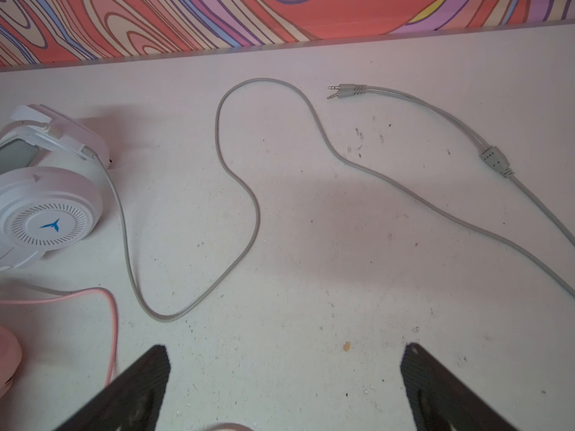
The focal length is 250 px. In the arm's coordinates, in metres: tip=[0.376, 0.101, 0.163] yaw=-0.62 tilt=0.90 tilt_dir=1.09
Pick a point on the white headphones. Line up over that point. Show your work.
White headphones: at (35, 208)
Going straight down, the gripper lands at: (308, 343)
Error right in the image ~ -0.260 m
Error up in the image ~ 0.114 m
Image right, in the arm's axes = (cos(yaw), sin(yaw)) = (cos(-0.62), sin(-0.62)) = (0.814, -0.581)
Image up, in the arm's axes = (-sin(yaw), cos(yaw)) = (0.581, 0.814)
Move = error right * image right + error up * image up = -0.260 * (0.814, -0.581) + 0.114 * (0.581, 0.814) = (-0.145, 0.244) m
Target = tip + move = (0.376, 0.101) + (-0.145, 0.244) = (0.231, 0.345) m
Length of the move = sqrt((-0.145)**2 + 0.244**2) = 0.284 m
Lined up already (within 0.02 m)? 0.284 >= 0.02, so no
